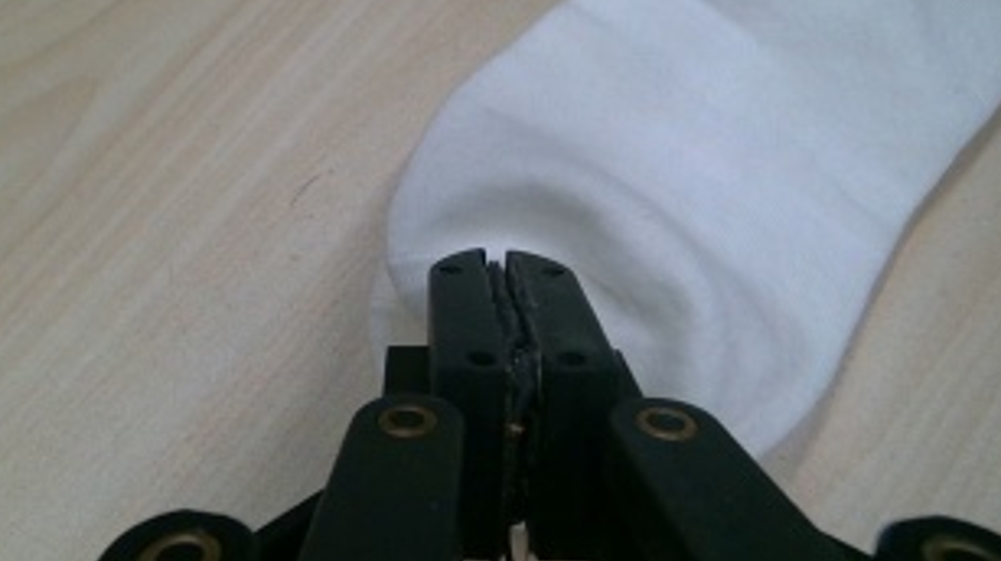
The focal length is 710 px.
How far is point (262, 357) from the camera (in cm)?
14.0
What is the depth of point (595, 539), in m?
0.077
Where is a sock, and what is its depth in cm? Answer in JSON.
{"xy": [709, 135], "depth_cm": 12.5}
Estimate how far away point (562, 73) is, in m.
0.129
